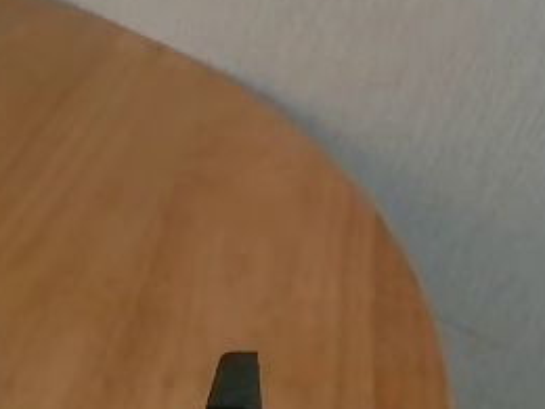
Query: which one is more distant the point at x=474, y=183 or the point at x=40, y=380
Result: the point at x=474, y=183
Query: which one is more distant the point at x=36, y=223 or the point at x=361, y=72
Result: the point at x=361, y=72
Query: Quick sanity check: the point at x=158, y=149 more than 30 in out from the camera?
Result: no
